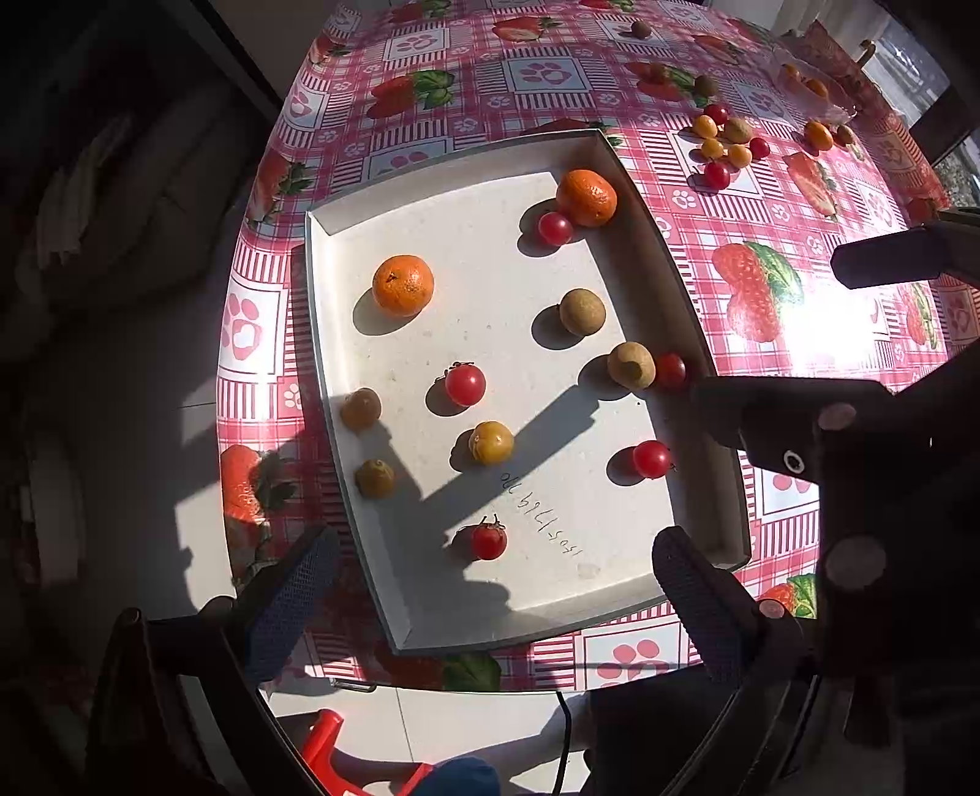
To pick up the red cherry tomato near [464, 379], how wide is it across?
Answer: approx. 0.9 in
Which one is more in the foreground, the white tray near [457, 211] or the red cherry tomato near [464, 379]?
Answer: the red cherry tomato
